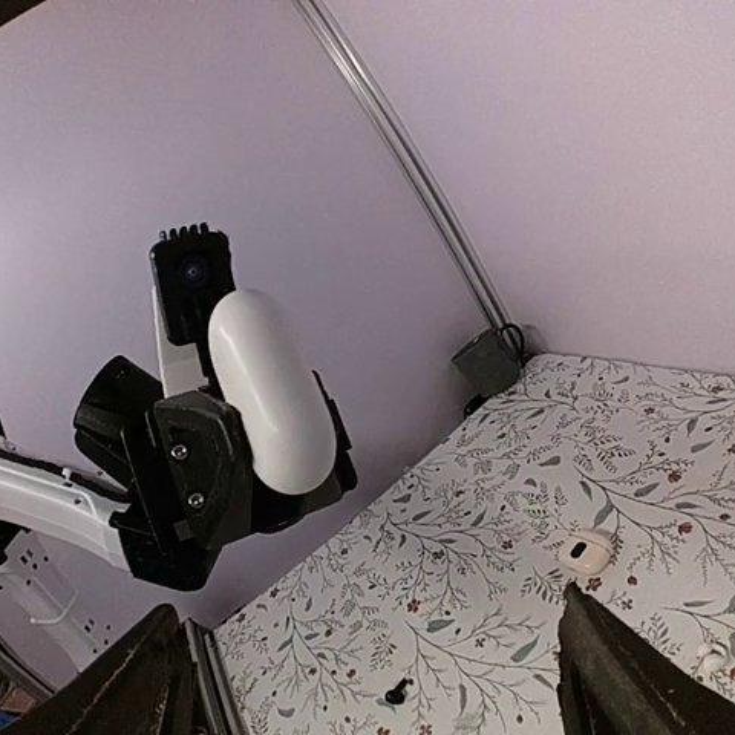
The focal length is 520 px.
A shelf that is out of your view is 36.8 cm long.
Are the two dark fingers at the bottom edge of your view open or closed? Open
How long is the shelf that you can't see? 36.8 cm
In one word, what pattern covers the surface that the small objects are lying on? Floral
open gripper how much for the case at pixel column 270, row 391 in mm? 26 millimetres
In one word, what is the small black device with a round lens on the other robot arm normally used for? Filming
